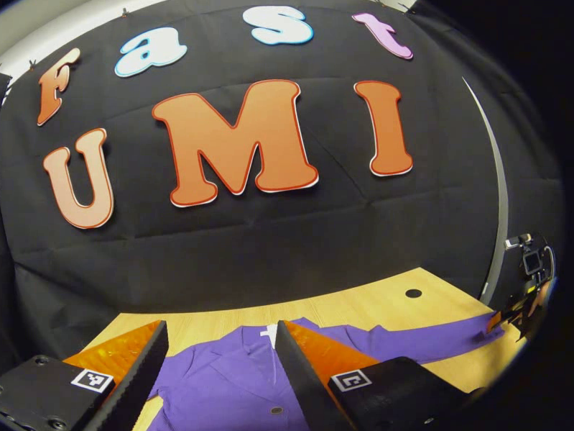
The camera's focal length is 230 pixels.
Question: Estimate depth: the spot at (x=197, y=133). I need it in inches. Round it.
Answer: 10 inches

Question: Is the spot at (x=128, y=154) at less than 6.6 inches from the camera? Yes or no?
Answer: No

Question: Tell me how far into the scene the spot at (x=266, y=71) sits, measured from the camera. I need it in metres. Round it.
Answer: 0.26 metres

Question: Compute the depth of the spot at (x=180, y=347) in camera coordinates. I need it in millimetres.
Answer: 255 millimetres

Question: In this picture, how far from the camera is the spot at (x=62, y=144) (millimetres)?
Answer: 232 millimetres

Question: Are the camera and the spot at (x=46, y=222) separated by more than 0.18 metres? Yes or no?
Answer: Yes

